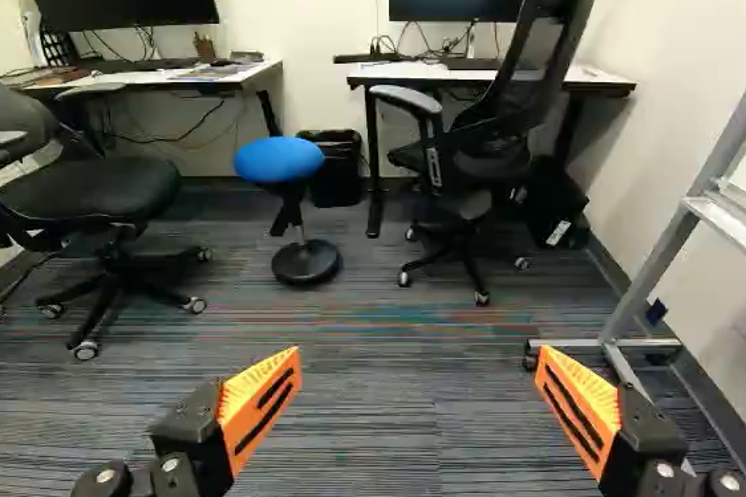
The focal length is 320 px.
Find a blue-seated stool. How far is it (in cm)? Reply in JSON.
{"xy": [280, 165], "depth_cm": 111.0}
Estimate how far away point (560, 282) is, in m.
1.533
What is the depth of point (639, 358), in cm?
121.3
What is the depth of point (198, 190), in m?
2.269
